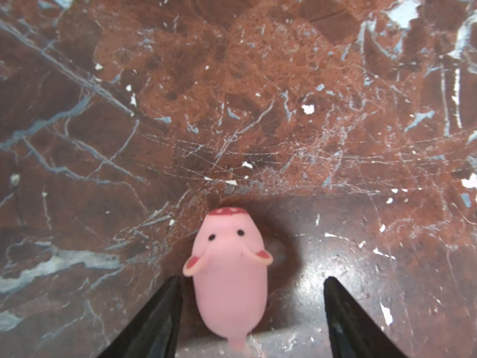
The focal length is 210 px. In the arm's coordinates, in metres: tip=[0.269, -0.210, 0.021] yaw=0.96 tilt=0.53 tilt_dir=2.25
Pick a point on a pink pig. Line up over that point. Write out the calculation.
Pink pig: at (228, 272)
Spot straight below the gripper: (255, 288)
Gap right in the image ≈ -0.012 m
Gap up in the image ≈ 0.014 m
Image right, in the arm's axes = (cos(yaw), sin(yaw)) = (cos(0.96), sin(0.96)) = (0.574, 0.819)
Image up, in the arm's axes = (-sin(yaw), cos(yaw)) = (-0.819, 0.574)
Move = gap right · image right + gap up · image up = -0.012 · (0.574, 0.819) + 0.014 · (-0.819, 0.574) = (-0.018, -0.002) m
Target = tip + move = (0.269, -0.210) + (-0.018, -0.002) = (0.251, -0.212) m
Distance to move = √((-0.018)² + (-0.002)²) = 0.018 m
Lined up before the move (within 0.02 m)? 0.018 < 0.02, so yes
